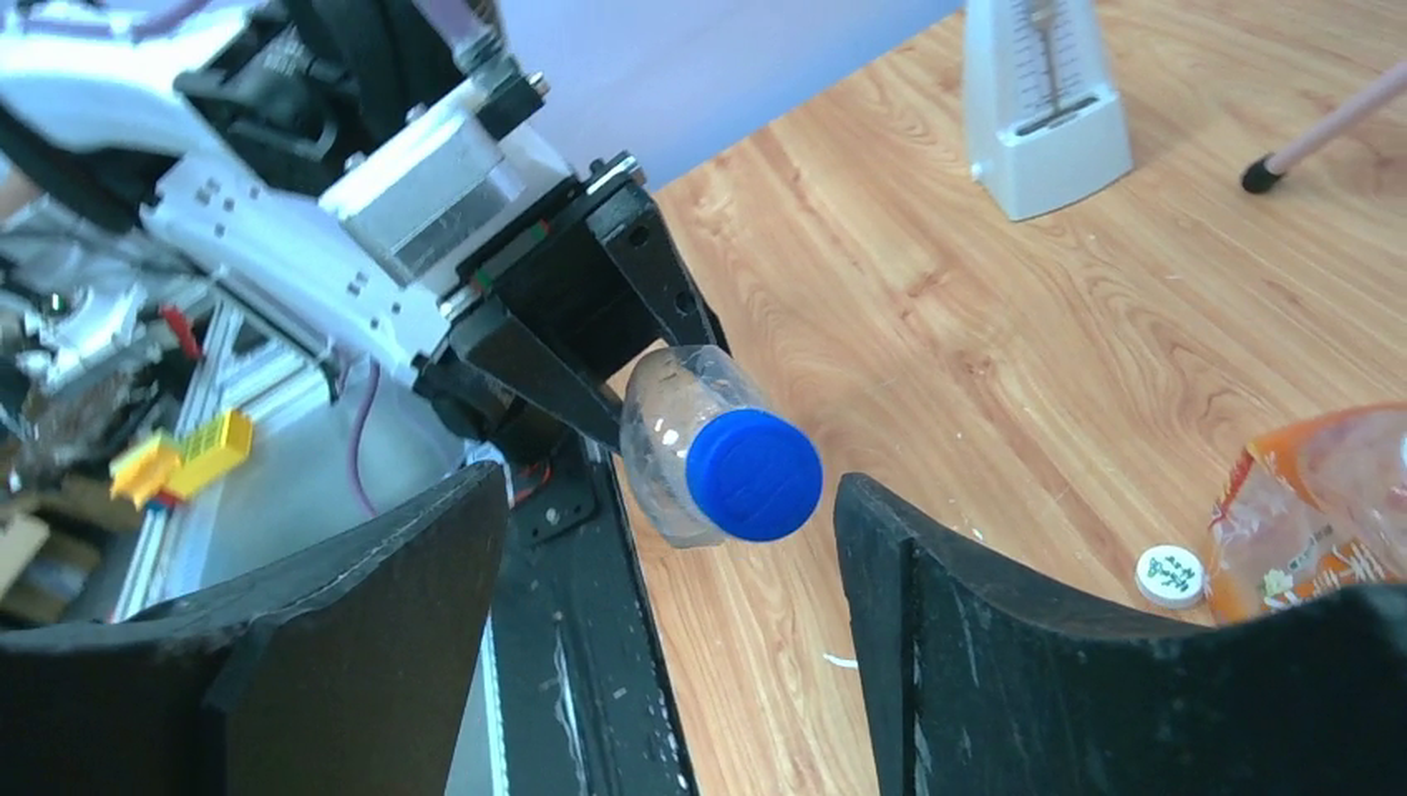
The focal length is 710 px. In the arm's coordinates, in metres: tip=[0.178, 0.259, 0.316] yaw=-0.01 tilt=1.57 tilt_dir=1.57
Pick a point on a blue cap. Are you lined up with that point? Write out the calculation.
Blue cap: pixel (754, 460)
Where the gripper would land, going straight down: (695, 511)
Gap right in the picture ≈ 0.015 m
Gap up in the picture ≈ 0.009 m
Picture right, in the arm's axes = (cos(yaw), sin(yaw)) = (cos(-0.01), sin(-0.01)) = (1.000, -0.010)
Picture up, in the arm's axes = (-sin(yaw), cos(yaw)) = (0.010, 1.000)
Move = gap right · picture right + gap up · picture up = 0.015 · (1.000, -0.010) + 0.009 · (0.010, 1.000) = (0.015, 0.009) m
Target = tip + move = (0.178, 0.259) + (0.015, 0.009) = (0.193, 0.268) m
Distance to move = √(0.015² + 0.009²) = 0.017 m
Lined up (within 0.02 m)? 0.017 < 0.02, so yes
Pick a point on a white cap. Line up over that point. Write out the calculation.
White cap: pixel (1170, 572)
Where the gripper would land, going straight down: (695, 511)
Gap right in the picture ≈ 0.142 m
Gap up in the picture ≈ 0.076 m (measured parallel to the ground, though from here the point appears below the landing spot)
Picture right, in the arm's axes = (cos(yaw), sin(yaw)) = (cos(-0.01), sin(-0.01)) = (1.000, -0.010)
Picture up, in the arm's axes = (-sin(yaw), cos(yaw)) = (0.010, 1.000)
Move = gap right · picture right + gap up · picture up = 0.142 · (1.000, -0.010) + 0.076 · (0.010, 1.000) = (0.143, 0.075) m
Target = tip + move = (0.178, 0.259) + (0.143, 0.075) = (0.321, 0.334) m
Distance to move = √(0.143² + 0.075²) = 0.161 m
Lined up to begin with (within 0.02 m)? 0.161 ≥ 0.02, so no
